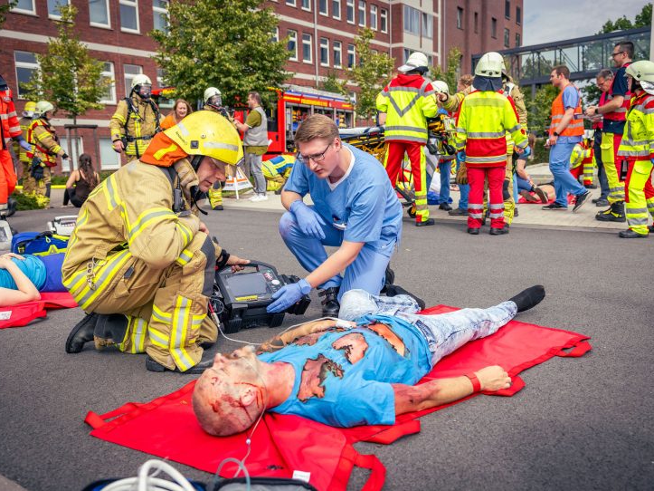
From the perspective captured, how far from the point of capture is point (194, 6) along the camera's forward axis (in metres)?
22.7

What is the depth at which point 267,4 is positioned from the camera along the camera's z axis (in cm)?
3627

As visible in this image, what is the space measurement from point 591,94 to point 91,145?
31.7m

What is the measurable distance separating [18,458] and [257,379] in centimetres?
112

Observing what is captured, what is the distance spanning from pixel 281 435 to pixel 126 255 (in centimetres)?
157

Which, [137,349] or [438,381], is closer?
[438,381]

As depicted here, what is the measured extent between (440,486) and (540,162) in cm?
2423

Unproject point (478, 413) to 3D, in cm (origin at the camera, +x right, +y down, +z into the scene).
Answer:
(77, 85, 291)

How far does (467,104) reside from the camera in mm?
7997

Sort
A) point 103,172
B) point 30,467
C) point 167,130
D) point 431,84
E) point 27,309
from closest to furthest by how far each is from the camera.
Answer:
point 30,467 → point 167,130 → point 27,309 → point 431,84 → point 103,172

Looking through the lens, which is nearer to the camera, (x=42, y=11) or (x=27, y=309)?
(x=27, y=309)

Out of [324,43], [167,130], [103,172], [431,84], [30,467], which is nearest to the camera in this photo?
[30,467]

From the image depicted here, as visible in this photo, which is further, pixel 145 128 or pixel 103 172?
pixel 103 172

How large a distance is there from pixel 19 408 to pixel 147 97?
800 centimetres

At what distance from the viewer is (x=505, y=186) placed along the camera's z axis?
872 cm

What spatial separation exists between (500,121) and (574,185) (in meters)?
2.74

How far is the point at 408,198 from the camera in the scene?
10.9m

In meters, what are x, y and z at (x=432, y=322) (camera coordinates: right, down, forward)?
(0.63, 0.46, 3.46)

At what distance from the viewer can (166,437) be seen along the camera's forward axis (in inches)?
108

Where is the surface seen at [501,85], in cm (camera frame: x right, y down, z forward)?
(236, -216, 780)

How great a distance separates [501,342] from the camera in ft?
12.6

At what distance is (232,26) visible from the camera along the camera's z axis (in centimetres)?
2215

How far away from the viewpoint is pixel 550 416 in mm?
2857
